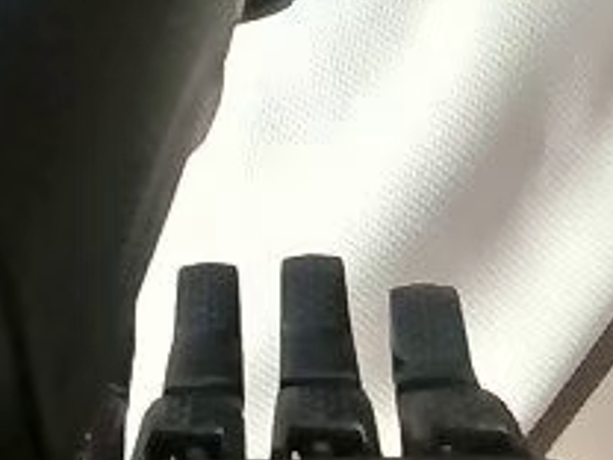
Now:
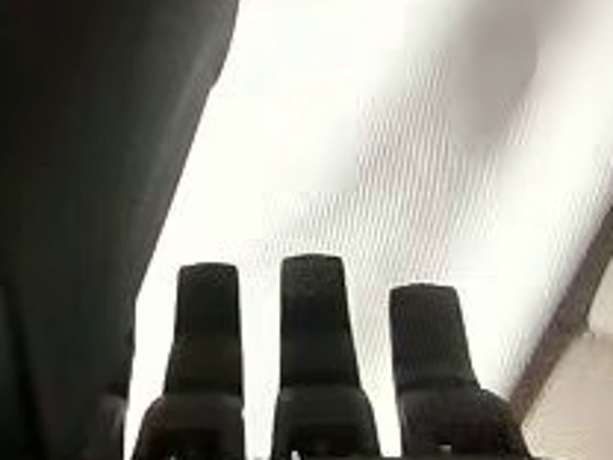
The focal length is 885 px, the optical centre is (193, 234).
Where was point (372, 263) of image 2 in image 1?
out of view
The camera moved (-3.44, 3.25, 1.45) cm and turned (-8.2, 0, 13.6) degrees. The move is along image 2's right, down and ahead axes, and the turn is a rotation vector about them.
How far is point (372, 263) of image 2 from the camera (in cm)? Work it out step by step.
Same point in image 1: out of view, so can't triangulate
Depth: about 43.5 cm
